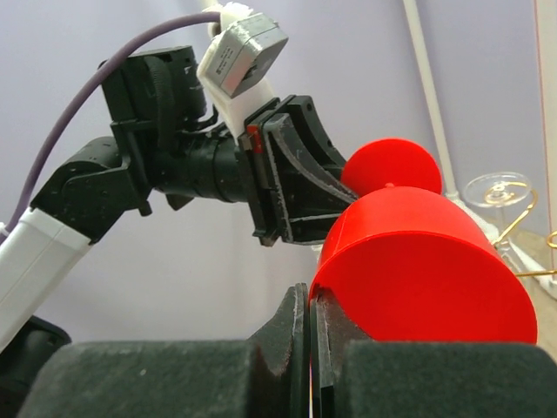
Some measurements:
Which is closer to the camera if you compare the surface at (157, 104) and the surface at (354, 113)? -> The surface at (157, 104)
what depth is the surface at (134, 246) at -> 715 mm
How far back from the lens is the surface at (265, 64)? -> 249 mm
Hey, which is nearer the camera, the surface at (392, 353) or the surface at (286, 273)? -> The surface at (392, 353)
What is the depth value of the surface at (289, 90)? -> 741 mm
